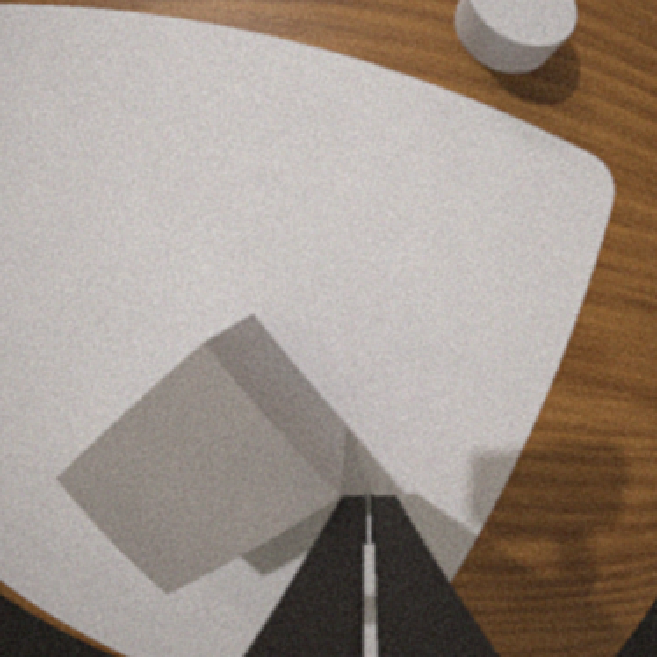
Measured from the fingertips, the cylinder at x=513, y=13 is 14.8 cm away.
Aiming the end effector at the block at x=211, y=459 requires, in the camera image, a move up.
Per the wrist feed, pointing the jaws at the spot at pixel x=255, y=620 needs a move down.
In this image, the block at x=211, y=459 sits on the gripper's left.
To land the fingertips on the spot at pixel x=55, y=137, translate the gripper 11.5 cm left, 11.6 cm up and 2.2 cm forward.
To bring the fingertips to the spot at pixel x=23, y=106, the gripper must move 13.6 cm left, 13.2 cm up and 2.3 cm forward.
